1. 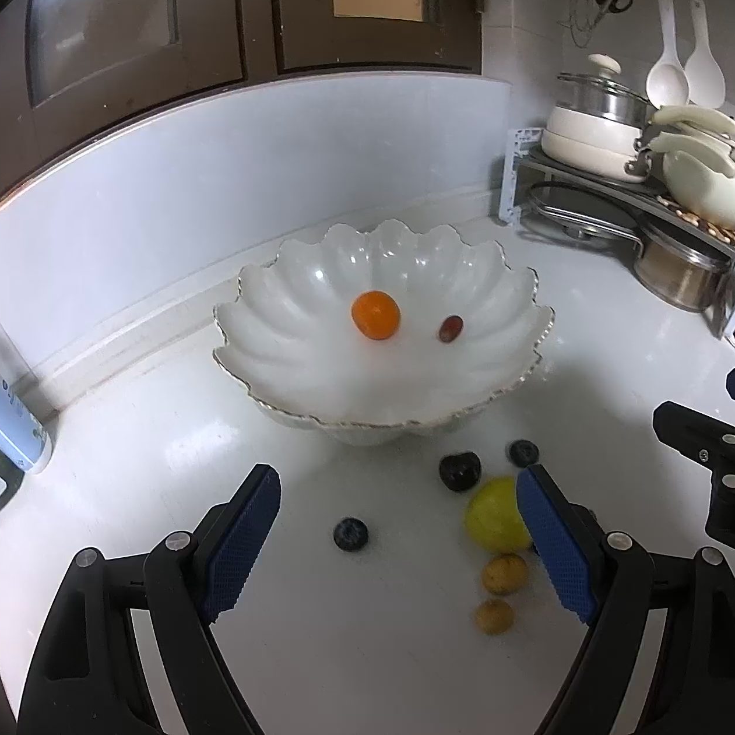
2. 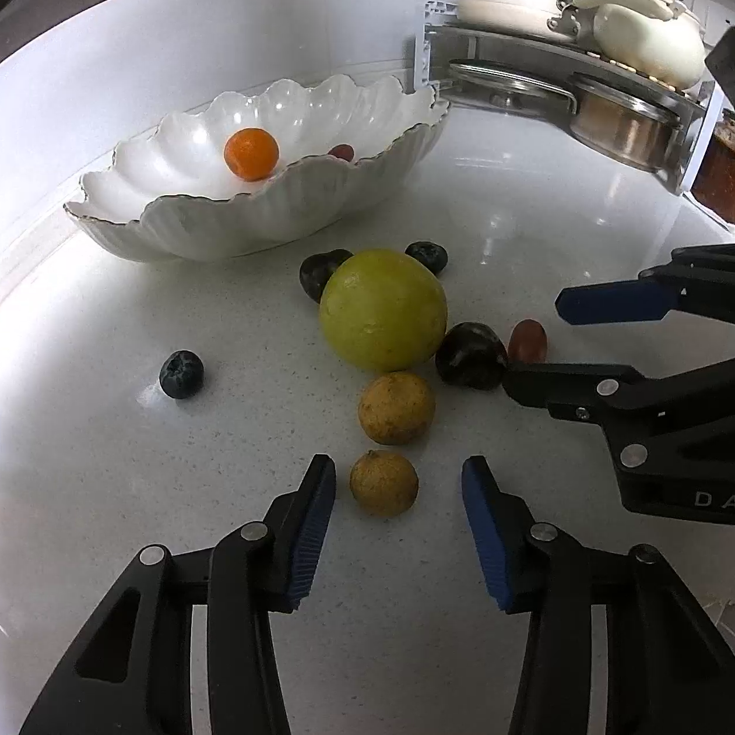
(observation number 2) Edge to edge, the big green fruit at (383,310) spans 1.9 inches.
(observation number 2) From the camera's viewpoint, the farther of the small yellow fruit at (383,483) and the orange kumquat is the orange kumquat.
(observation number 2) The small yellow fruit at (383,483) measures 0.9 inches across.
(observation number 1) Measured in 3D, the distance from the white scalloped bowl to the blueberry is 8.6 inches.
